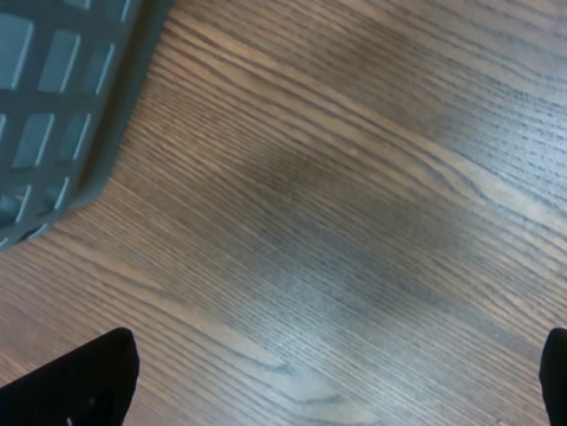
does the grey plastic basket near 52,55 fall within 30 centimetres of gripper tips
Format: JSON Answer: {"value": true}
